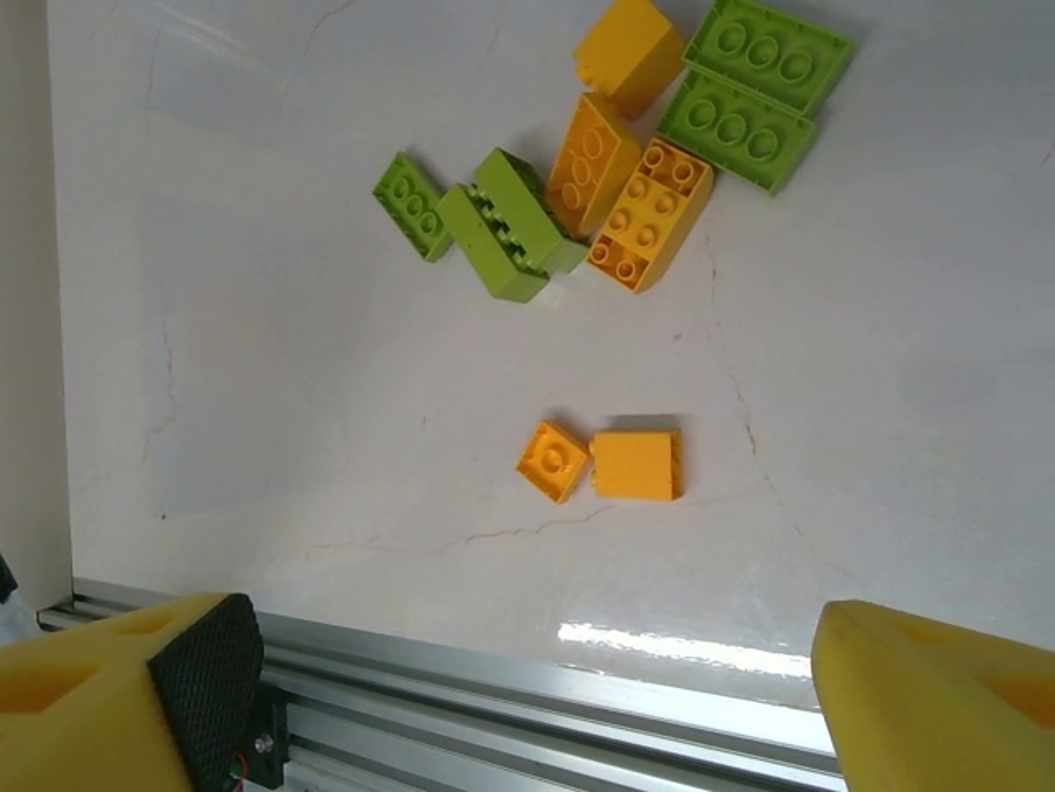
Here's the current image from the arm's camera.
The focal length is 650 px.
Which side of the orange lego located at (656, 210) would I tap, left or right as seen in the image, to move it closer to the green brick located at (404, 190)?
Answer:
right
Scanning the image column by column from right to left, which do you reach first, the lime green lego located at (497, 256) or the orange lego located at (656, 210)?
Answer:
the orange lego
